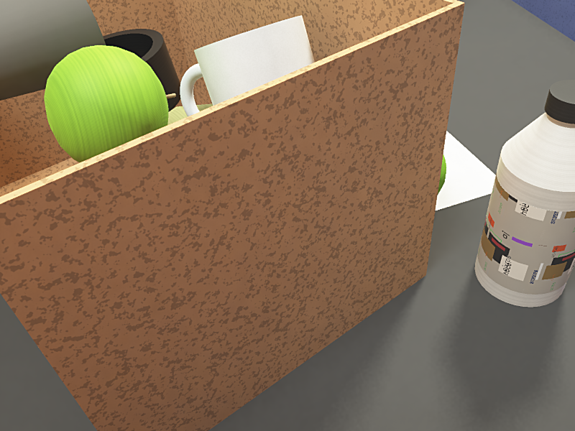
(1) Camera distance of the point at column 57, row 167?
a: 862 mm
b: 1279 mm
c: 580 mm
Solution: c
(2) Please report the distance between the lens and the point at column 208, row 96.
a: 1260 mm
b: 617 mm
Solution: b
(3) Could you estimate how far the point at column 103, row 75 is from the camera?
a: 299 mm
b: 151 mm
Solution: a
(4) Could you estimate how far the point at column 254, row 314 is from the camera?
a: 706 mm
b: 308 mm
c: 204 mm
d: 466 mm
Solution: b
